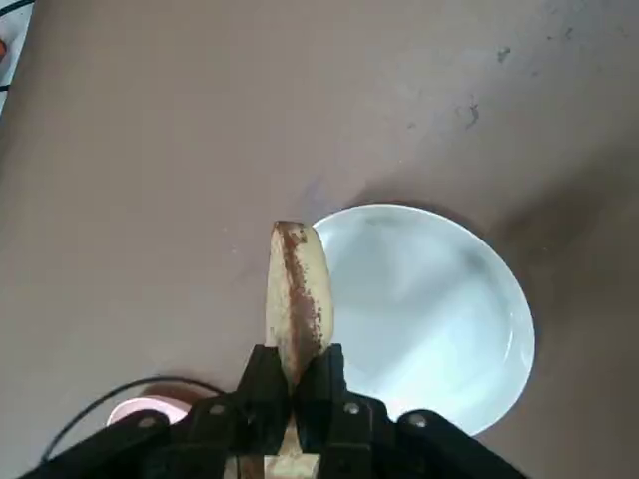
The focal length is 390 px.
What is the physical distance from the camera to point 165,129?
32.2 centimetres

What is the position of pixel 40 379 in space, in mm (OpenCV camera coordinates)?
(-379, 183, 514)

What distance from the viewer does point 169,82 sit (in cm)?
30.7

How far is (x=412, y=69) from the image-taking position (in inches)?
9.31

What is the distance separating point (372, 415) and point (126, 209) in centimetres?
34.0

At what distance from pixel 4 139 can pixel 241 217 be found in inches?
11.71

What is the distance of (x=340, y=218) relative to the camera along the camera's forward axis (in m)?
0.268

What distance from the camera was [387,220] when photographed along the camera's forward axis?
25.5cm

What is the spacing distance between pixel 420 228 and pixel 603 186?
10.3cm

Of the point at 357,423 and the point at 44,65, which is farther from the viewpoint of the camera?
the point at 44,65

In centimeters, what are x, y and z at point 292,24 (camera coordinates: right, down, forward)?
(-2.1, -14.7, 25.7)

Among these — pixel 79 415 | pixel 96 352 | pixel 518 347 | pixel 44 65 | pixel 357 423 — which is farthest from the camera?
pixel 79 415

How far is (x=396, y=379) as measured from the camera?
291mm

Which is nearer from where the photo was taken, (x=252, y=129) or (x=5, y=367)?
(x=252, y=129)

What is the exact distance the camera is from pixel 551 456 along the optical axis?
27.0cm

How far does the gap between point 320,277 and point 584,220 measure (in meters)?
0.179

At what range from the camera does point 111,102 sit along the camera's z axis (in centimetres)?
33.6

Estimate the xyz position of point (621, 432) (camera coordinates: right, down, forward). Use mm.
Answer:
(193, 122, 248)

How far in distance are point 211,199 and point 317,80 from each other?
132 millimetres

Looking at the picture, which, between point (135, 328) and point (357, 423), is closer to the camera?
point (357, 423)

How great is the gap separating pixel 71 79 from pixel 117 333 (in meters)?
0.261

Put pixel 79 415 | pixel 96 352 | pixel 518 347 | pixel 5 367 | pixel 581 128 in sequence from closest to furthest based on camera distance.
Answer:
pixel 581 128
pixel 518 347
pixel 96 352
pixel 79 415
pixel 5 367

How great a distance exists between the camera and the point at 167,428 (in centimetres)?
9.6
